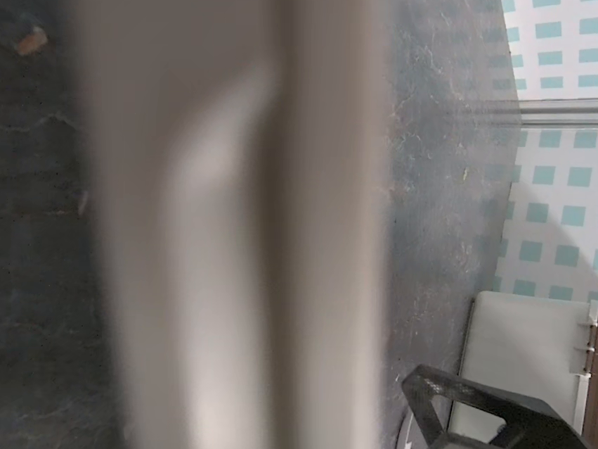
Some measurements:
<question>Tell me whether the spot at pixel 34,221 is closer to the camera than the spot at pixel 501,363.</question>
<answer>yes</answer>
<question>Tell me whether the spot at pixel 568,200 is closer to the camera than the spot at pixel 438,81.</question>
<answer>no</answer>
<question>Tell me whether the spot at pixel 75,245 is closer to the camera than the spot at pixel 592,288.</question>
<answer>yes</answer>
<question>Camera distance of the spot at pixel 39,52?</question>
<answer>11.8 centimetres</answer>
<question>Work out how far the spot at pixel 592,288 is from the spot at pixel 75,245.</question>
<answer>75.8 centimetres</answer>
